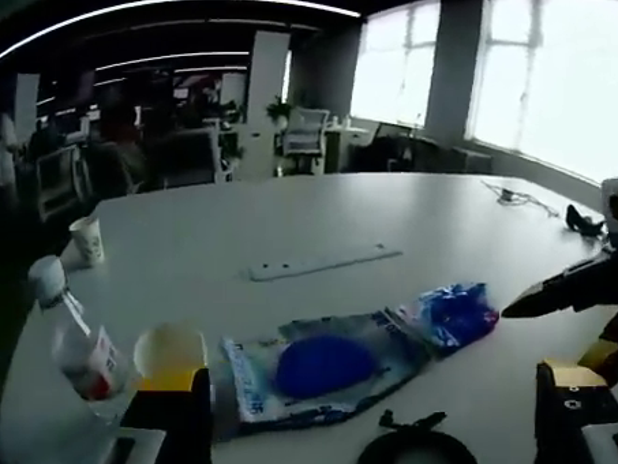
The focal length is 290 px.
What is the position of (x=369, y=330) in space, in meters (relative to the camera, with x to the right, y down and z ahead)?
(0.070, 0.119, 0.326)

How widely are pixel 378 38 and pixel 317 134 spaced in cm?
197.1

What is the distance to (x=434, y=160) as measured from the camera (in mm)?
2414

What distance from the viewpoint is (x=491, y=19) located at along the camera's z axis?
1.837 metres

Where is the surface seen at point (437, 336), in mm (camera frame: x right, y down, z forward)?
(150, 125, 304)

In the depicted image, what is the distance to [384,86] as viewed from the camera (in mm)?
3520

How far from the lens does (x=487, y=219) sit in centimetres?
73.8

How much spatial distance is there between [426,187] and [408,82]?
2813 mm

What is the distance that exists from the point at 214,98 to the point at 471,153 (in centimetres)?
545.9

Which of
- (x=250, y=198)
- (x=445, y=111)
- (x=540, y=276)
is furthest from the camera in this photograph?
(x=445, y=111)

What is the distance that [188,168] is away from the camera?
1.719 metres

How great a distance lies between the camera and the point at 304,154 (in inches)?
126.29

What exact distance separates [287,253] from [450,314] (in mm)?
300

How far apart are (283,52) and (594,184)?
537.0 cm

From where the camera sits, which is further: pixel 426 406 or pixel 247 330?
pixel 247 330

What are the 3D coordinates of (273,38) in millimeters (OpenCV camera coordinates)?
(-859, -3670, 4622)

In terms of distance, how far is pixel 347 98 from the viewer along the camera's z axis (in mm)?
4219

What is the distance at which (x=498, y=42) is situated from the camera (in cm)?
185.4

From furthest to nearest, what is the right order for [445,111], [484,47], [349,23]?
[349,23]
[445,111]
[484,47]

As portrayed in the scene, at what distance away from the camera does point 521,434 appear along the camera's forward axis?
0.175 meters

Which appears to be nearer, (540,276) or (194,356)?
(194,356)

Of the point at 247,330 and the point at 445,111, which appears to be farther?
the point at 445,111

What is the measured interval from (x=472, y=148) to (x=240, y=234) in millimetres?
2539
